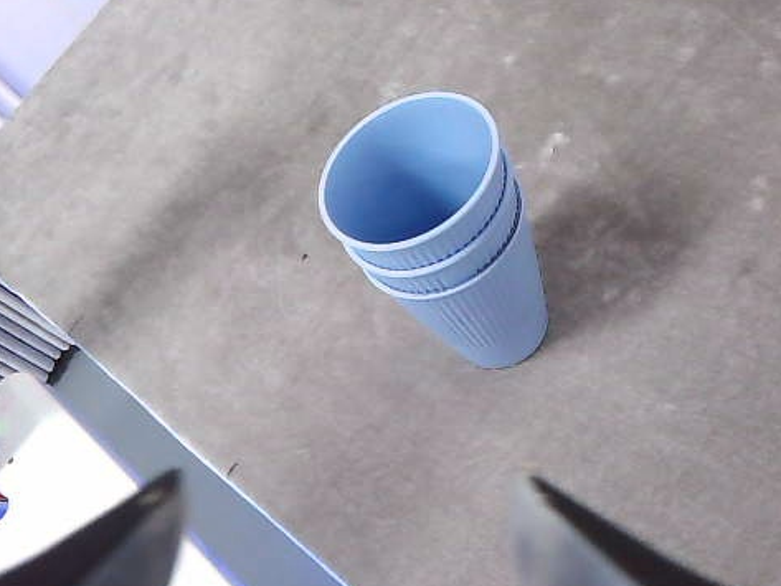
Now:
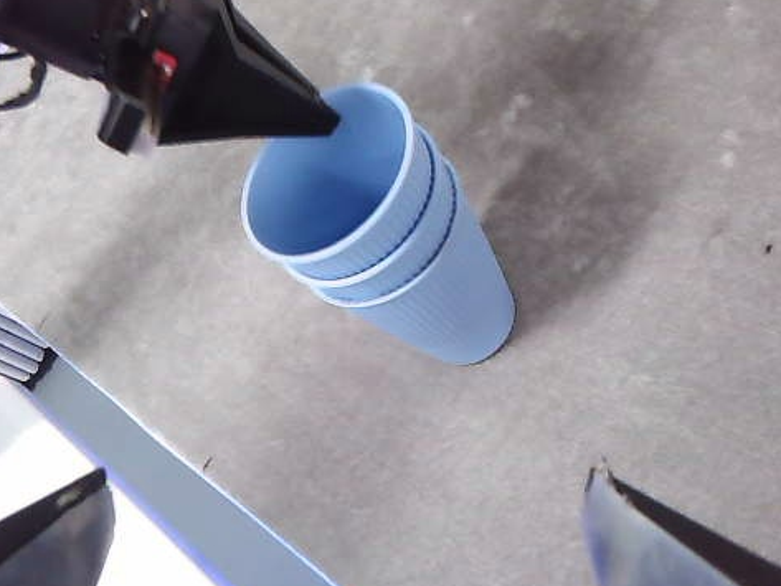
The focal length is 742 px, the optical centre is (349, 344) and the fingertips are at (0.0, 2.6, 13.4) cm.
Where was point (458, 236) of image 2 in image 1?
[515, 246]
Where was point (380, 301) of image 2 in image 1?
[435, 296]
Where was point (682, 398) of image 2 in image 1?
[707, 428]
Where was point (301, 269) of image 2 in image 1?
[367, 257]
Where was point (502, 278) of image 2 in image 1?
[542, 294]
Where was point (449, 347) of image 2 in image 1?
[484, 355]
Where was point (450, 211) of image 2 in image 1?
[513, 222]
